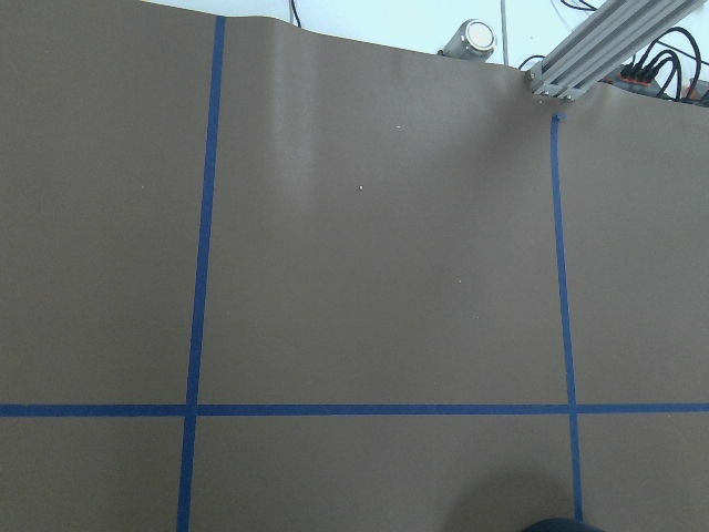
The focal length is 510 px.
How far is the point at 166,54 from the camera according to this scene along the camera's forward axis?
51.6 centimetres

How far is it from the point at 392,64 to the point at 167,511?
1.659 ft

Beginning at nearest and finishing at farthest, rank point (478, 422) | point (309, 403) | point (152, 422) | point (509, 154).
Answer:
1. point (152, 422)
2. point (309, 403)
3. point (478, 422)
4. point (509, 154)

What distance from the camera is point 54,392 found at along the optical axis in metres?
0.437

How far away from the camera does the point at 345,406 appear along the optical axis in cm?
50.1

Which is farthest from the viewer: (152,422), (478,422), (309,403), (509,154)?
(509,154)

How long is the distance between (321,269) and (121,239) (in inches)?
7.45

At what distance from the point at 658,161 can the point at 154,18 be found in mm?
622

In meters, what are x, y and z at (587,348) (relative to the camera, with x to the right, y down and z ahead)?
(0.265, 0.092, 0.585)

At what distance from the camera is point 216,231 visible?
0.498 metres

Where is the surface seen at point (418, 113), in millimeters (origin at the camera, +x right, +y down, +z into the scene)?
(72, -174, 580)

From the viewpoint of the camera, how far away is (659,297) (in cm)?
62.4

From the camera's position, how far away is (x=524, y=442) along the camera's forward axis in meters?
0.544

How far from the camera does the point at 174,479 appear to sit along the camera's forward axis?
44.9cm

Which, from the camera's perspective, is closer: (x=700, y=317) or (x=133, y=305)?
(x=133, y=305)

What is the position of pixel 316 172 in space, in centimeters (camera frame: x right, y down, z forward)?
(-4.0, -10.0, 53.5)

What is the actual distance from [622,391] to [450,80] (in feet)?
1.343

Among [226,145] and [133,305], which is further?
[226,145]

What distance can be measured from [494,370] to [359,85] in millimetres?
343

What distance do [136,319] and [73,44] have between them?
0.273 metres

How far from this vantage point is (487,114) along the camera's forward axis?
0.605 m

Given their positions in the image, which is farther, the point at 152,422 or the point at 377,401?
the point at 377,401

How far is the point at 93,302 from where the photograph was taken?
458 mm
